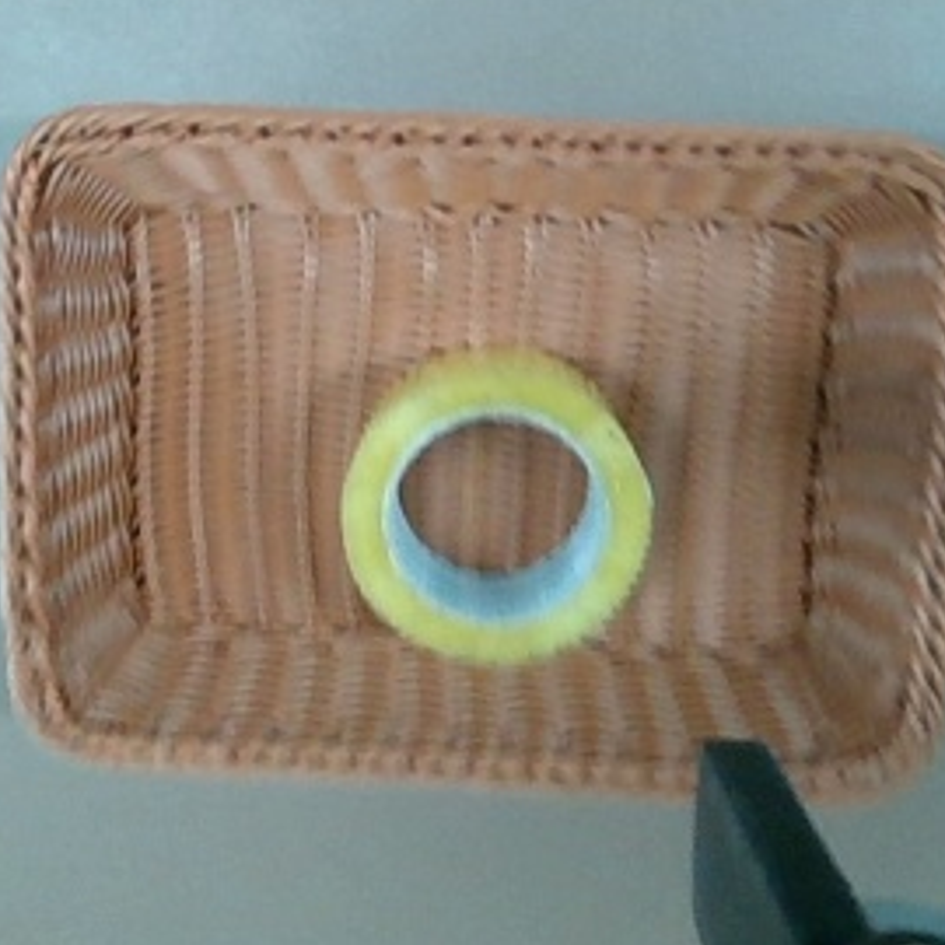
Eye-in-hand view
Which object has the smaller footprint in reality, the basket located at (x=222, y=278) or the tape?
The tape.
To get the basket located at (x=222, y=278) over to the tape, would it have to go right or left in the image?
Right.
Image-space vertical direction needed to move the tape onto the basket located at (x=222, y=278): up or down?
Up.
